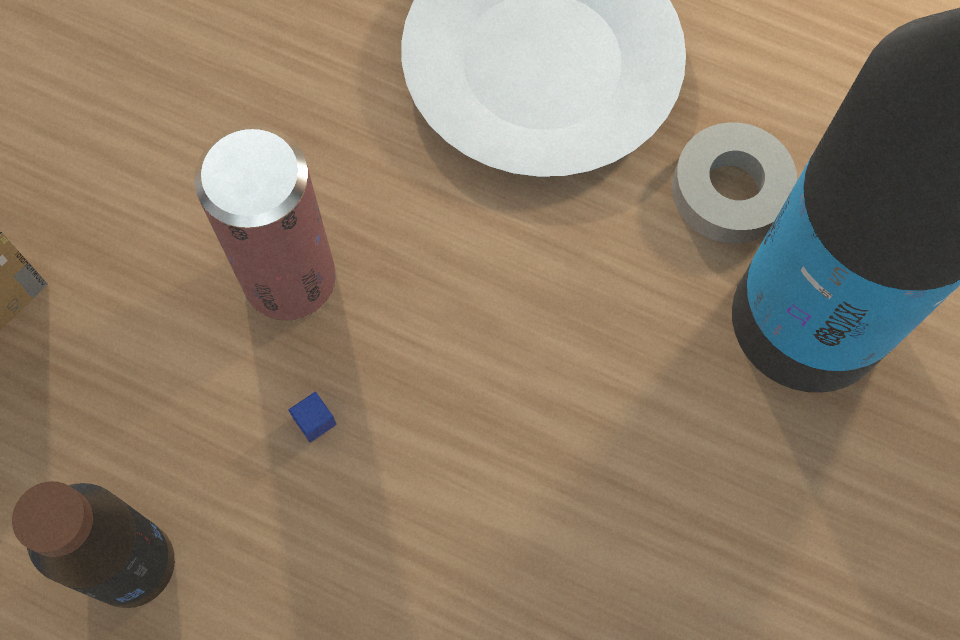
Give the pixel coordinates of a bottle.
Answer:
[93, 543]

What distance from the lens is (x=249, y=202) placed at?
0.552 meters

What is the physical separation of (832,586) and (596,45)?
0.345 metres

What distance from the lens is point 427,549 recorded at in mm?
631

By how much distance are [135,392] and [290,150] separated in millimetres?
185

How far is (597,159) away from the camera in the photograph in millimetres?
694

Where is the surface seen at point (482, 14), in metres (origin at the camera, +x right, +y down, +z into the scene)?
(0.002, -0.189, 0.740)

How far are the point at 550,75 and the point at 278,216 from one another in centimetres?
24.2

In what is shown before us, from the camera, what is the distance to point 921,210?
45.4 centimetres

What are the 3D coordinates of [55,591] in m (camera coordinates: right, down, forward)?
(-0.221, 0.141, 0.622)

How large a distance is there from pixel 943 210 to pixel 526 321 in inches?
10.81

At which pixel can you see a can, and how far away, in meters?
[267, 220], 0.552 meters

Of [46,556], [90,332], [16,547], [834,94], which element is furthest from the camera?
[834,94]

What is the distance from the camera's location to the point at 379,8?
746 mm

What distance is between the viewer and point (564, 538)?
63.4cm

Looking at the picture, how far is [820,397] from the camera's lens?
0.662m

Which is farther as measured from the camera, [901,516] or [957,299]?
[957,299]

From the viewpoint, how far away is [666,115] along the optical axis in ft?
2.307

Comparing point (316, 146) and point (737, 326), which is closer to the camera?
point (737, 326)
